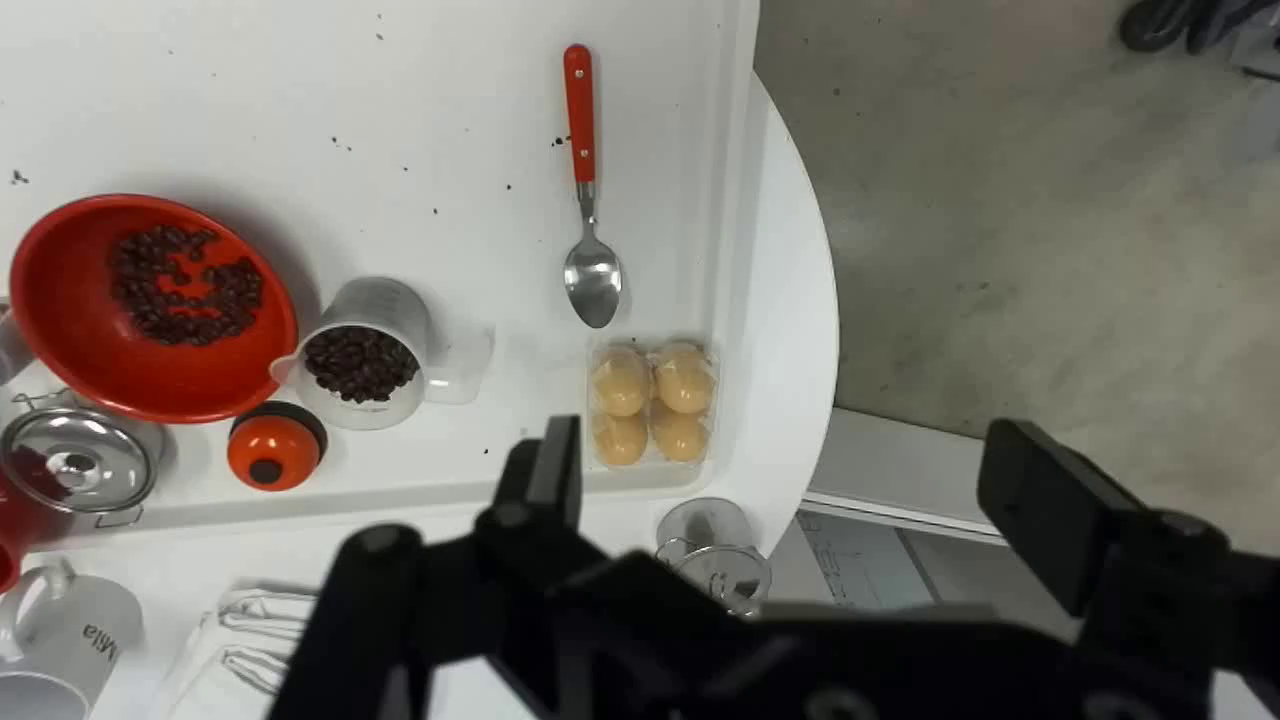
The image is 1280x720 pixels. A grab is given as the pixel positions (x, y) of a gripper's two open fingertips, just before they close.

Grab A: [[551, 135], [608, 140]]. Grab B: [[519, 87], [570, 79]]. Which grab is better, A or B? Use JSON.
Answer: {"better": "A", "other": "finger_hits_object"}

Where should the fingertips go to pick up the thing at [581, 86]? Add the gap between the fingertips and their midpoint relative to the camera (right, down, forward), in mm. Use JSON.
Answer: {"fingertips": [[549, 124], [606, 125]], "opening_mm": 38, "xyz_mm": [-41, -157, 489]}

